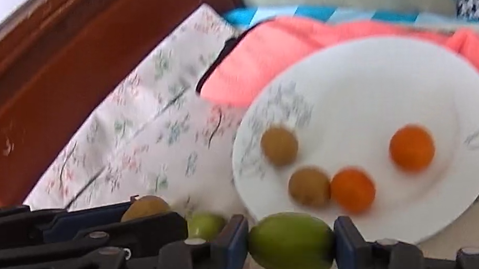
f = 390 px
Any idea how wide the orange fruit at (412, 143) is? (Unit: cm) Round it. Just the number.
3
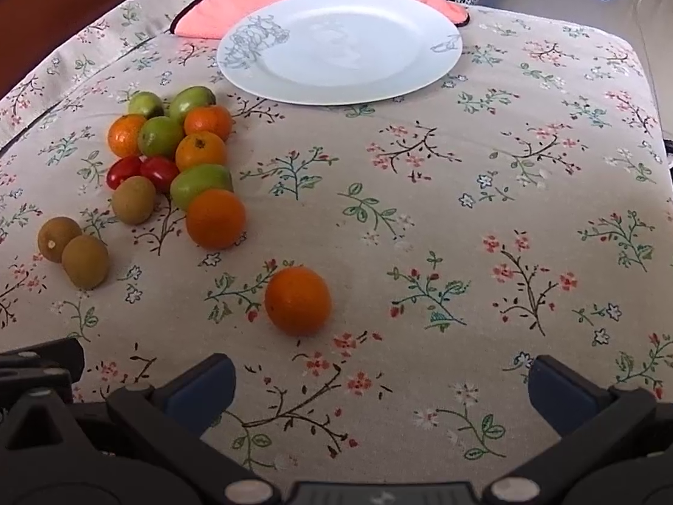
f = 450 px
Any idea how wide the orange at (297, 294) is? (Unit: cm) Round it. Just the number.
3
